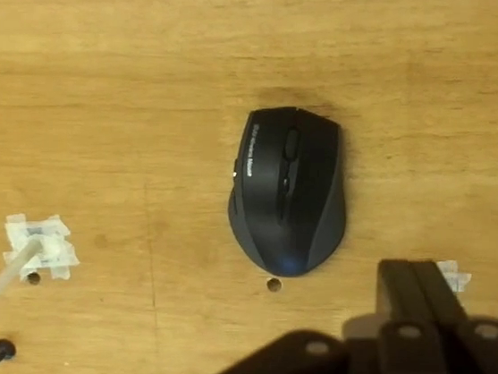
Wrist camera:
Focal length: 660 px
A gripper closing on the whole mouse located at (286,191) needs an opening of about 67 mm.
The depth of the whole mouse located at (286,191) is 370 mm.
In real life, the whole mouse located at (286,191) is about 102 mm long.
